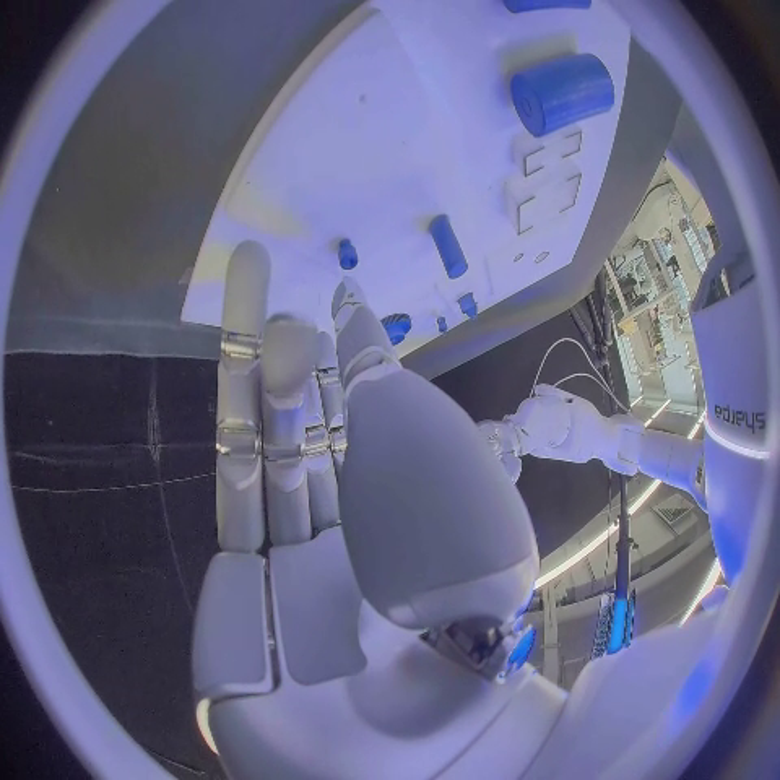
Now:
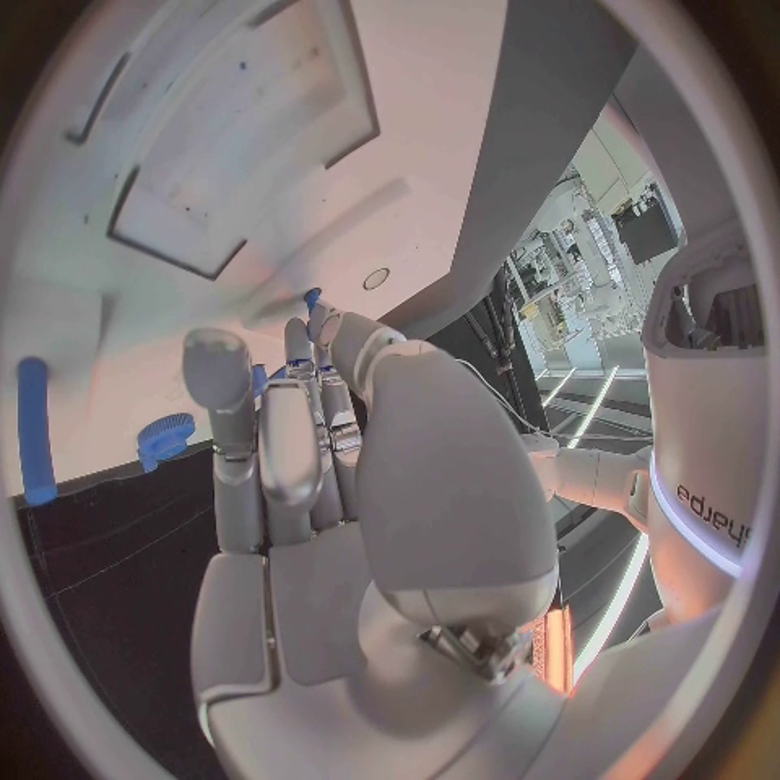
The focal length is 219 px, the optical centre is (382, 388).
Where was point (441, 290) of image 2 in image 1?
[561, 277]
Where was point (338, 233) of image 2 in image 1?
[539, 231]
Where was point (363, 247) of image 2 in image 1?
[542, 240]
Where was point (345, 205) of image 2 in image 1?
[546, 221]
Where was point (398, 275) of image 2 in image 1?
[547, 259]
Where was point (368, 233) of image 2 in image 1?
[546, 233]
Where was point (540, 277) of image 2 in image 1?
[640, 289]
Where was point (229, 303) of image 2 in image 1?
[494, 248]
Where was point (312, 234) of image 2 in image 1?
[532, 230]
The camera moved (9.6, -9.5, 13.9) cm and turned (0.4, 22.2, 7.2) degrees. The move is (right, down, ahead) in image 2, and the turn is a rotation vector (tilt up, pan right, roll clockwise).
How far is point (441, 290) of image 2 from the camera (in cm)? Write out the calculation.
Same point in image 1: (561, 277)
Lens distortion: too large to triangulate
Depth ≈ 28.8 cm
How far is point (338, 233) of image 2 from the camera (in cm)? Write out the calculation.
Same point in image 1: (539, 231)
Lens distortion: too large to triangulate
Depth ≈ 9.7 cm
